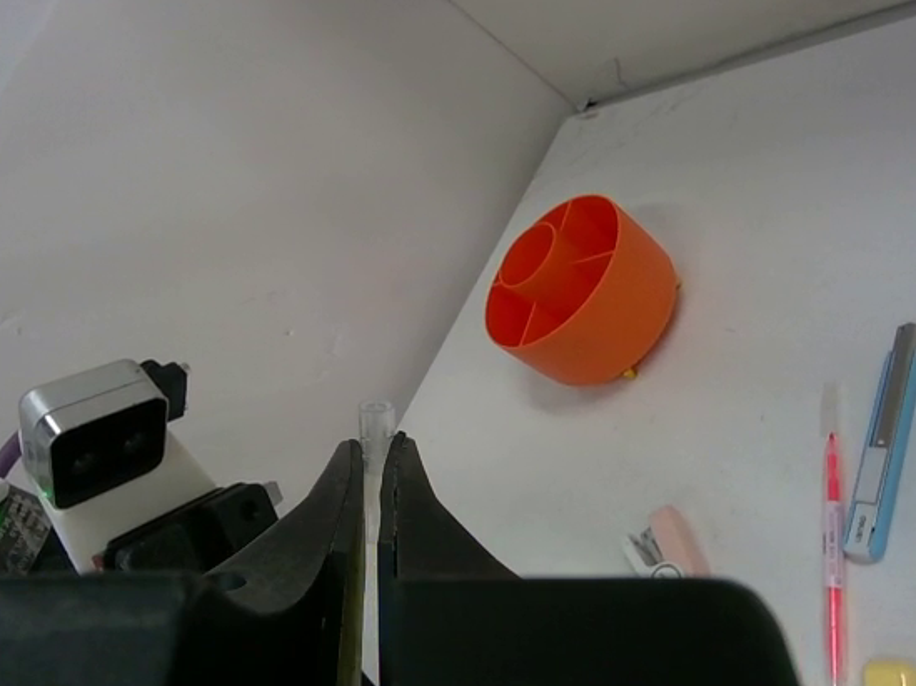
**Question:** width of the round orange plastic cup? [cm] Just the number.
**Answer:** 13.5

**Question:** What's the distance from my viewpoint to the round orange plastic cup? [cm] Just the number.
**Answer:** 53.0

